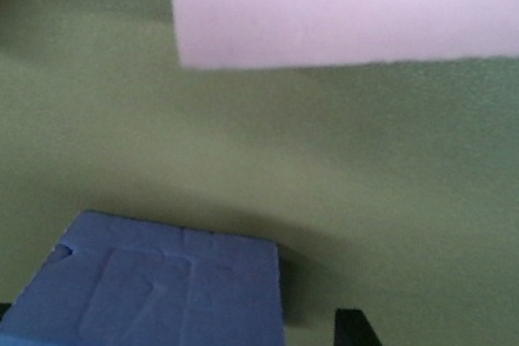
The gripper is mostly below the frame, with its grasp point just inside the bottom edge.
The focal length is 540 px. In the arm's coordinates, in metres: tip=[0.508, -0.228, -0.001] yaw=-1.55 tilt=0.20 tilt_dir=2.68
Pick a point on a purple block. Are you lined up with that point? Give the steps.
Purple block: pixel (141, 343)
Where the gripper would land: (181, 322)
Offset right in the picture ≈ 0.001 m
Offset up in the picture ≈ 0.033 m (as if seen from straight overhead; perspective puts the point's pixel below the landing spot)
Picture right, in the arm's axes = (cos(yaw), sin(yaw)) = (cos(-1.55), sin(-1.55)) = (0.021, -1.000)
Picture up, in the arm's axes = (-sin(yaw), cos(yaw)) = (1.000, 0.021)
Move = offset right × picture right + offset up × picture up = 0.001 × (0.021, -1.000) + 0.033 × (1.000, 0.021) = (0.033, 0.000) m
New position = tip + move = (0.508, -0.228) + (0.033, 0.000) = (0.541, -0.228) m
Distance to move = √(0.033² + 0.000²) = 0.033 m
Lined up (within 0.02 m)? 0.033 ≥ 0.02, so no
